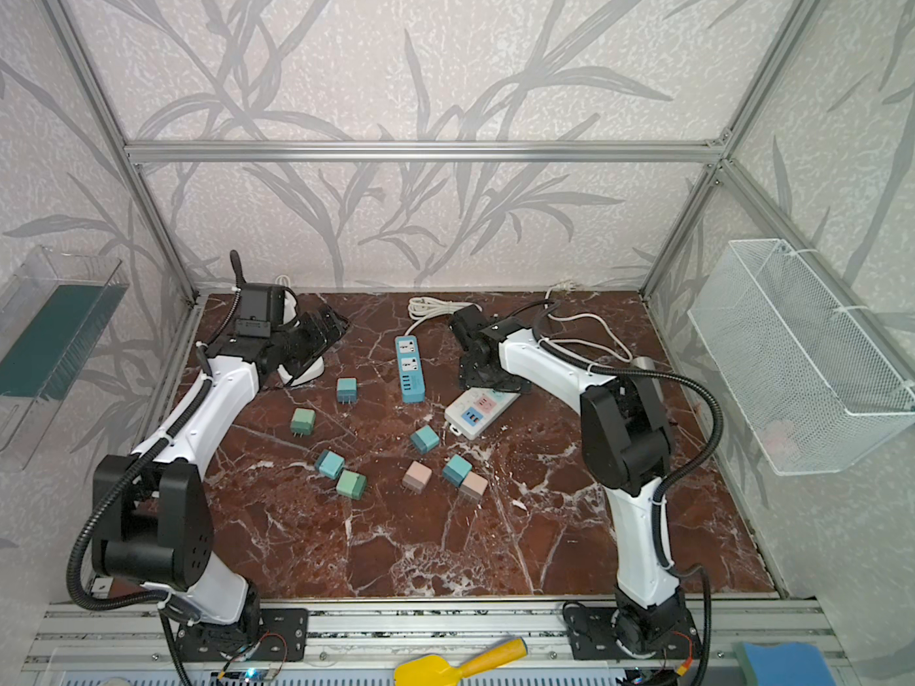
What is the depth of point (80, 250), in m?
0.876
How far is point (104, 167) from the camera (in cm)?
93.9
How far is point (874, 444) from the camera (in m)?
0.658
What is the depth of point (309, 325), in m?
0.790
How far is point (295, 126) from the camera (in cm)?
95.2
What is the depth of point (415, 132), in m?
0.967
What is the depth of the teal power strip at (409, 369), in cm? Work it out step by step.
Endpoints: (404, 334), (414, 404)
Physical span: about 16.7 cm
Span in the image = sqrt((414 - 404)^2 + (404 - 334)^2) = 71 px
Focal length: about 480 px
Distance = focal length * physical span / span in the image = 480 * 16.7 / 71 = 112.9 cm
